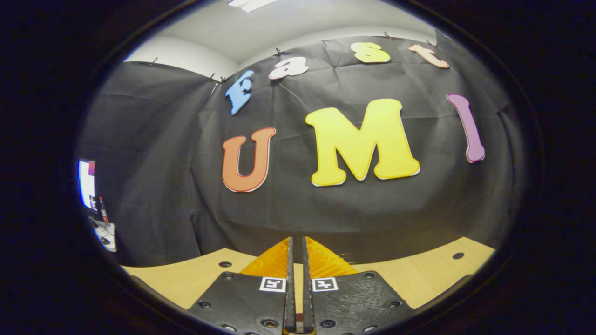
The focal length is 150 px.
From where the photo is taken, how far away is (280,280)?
0.208 feet

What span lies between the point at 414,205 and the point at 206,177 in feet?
3.05

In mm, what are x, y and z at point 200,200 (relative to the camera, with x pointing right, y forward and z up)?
(-559, 690, -186)

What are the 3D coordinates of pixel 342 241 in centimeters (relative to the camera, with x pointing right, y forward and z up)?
(13.7, 41.4, -25.5)

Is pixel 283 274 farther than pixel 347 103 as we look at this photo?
No

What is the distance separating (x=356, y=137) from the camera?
17.67 inches

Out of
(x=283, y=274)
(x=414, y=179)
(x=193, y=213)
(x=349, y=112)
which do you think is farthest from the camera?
(x=193, y=213)

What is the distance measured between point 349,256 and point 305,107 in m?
0.65

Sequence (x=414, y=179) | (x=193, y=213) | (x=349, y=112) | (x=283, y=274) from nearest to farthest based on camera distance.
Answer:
(x=283, y=274) → (x=414, y=179) → (x=349, y=112) → (x=193, y=213)

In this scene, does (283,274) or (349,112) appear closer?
(283,274)

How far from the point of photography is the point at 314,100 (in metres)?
0.54

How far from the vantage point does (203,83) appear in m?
0.84

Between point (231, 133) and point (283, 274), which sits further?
point (231, 133)

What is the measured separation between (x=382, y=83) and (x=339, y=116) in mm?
270

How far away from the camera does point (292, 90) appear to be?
593 millimetres

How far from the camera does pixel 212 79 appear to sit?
0.91m

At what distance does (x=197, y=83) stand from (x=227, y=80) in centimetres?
28.9

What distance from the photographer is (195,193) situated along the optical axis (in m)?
0.70

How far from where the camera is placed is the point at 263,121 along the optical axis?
632 millimetres

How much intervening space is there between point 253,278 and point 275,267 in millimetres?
24

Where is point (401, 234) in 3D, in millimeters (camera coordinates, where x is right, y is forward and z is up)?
(314, 338, -222)

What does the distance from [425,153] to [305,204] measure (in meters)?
0.44

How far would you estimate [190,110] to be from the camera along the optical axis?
2.536 ft
